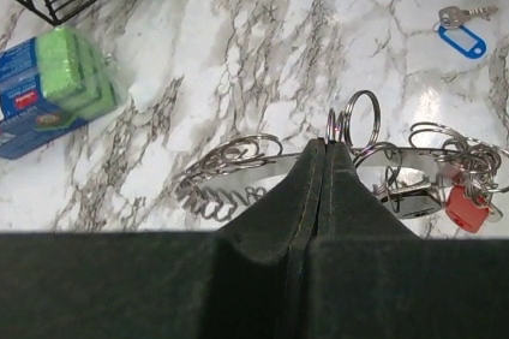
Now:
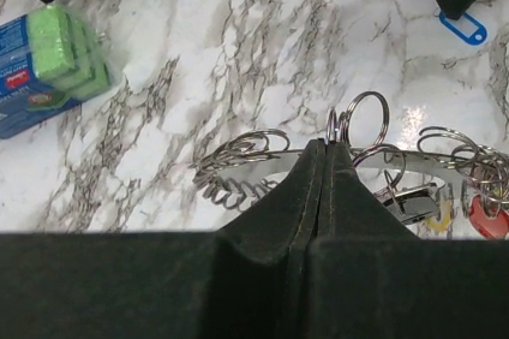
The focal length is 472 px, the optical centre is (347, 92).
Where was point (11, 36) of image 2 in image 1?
[20, 58]
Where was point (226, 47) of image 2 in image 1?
[229, 65]
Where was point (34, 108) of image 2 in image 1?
[41, 128]
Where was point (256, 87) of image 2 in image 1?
[259, 104]
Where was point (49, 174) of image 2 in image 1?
[56, 194]
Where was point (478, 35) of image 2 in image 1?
[477, 49]
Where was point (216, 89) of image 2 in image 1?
[220, 107]
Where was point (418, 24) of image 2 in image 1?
[417, 39]
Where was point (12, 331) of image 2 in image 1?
on the gripper
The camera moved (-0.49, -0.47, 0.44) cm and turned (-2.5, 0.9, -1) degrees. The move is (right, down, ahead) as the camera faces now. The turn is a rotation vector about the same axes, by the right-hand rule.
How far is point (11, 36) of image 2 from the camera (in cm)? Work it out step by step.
Match in image 1: (20, 58)
Lens distortion: too large to triangulate
Depth: about 42.4 cm
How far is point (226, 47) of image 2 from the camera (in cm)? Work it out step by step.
Match in image 1: (229, 65)
Lens distortion: small
Corrected for the turn = (229, 65) rotated by (2.5, -0.9, 1) degrees = (221, 42)
Parallax in x = 221 - 226 = -5 px, too small to triangulate
Depth: about 45.9 cm
